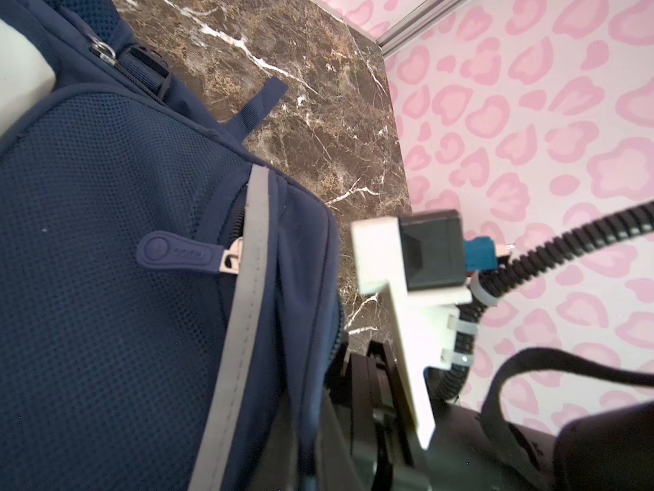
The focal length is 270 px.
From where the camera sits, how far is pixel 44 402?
0.087 metres

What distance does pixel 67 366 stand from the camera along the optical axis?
0.092 metres

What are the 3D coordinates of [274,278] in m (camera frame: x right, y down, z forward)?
(-0.020, 0.012, 0.102)

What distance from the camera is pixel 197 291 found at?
0.112m

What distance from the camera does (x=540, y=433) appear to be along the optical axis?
0.136 metres

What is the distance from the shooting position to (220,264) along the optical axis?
0.109 metres

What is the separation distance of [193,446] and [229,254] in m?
0.067

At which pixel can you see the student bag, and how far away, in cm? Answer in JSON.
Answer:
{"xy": [82, 297], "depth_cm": 9.9}

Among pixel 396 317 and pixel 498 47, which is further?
pixel 498 47

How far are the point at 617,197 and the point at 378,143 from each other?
0.387 m

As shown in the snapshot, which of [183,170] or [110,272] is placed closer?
[110,272]

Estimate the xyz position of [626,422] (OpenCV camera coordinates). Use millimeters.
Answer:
(99, 55, 101)

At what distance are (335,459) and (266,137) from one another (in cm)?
32.8

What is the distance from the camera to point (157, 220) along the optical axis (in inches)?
4.63

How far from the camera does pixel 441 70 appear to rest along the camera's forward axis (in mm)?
604

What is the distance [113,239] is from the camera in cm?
11.1

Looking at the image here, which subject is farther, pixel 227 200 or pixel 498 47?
pixel 498 47

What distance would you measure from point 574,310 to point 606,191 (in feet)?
0.644
